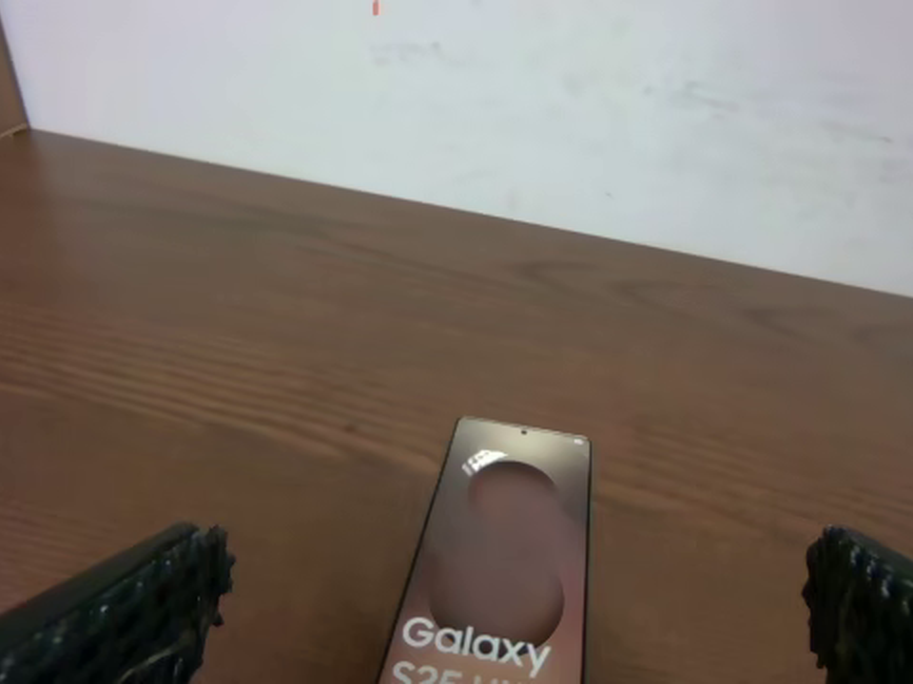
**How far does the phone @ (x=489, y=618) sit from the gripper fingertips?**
170mm

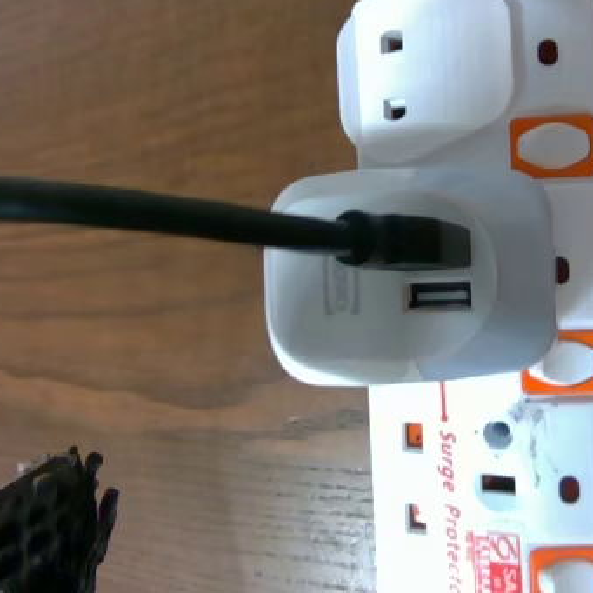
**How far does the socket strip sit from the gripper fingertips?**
107mm

